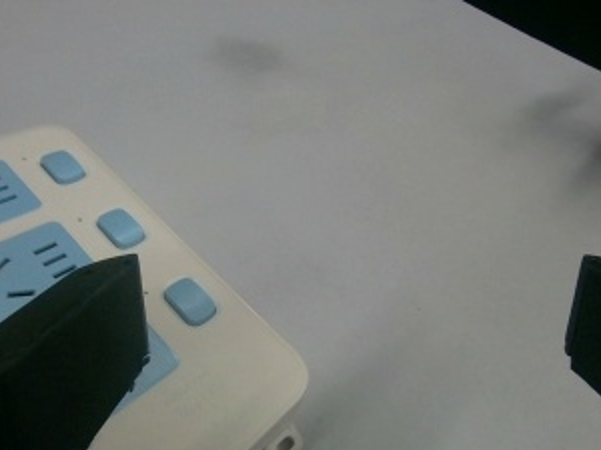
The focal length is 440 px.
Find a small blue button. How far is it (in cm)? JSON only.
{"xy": [187, 299], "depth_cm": 15.8}
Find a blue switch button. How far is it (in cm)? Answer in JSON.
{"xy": [59, 163], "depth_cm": 18.0}
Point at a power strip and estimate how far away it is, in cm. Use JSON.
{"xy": [15, 209], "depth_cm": 16.0}
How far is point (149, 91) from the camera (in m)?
0.279
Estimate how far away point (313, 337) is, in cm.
19.1
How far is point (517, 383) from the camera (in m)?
0.200
